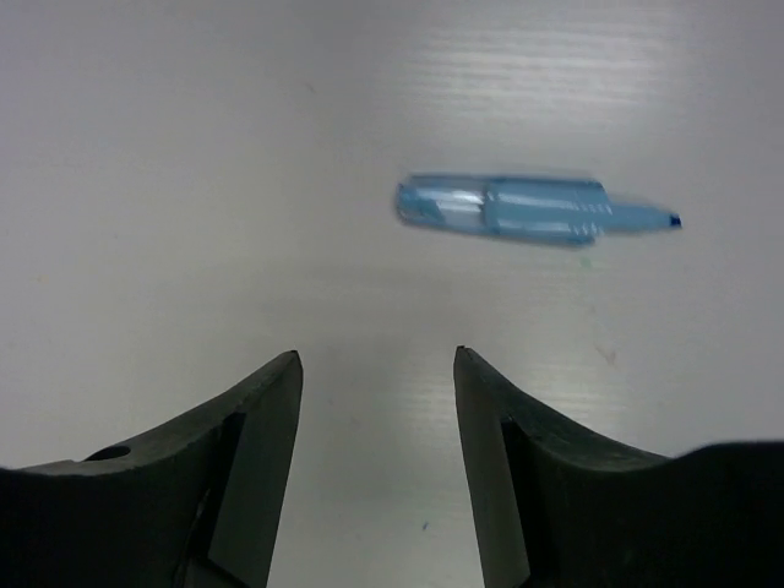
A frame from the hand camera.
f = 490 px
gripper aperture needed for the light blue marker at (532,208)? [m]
roughly 0.025 metres
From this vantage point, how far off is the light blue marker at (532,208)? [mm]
roughly 198 millimetres
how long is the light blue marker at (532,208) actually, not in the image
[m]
roughly 0.121 metres
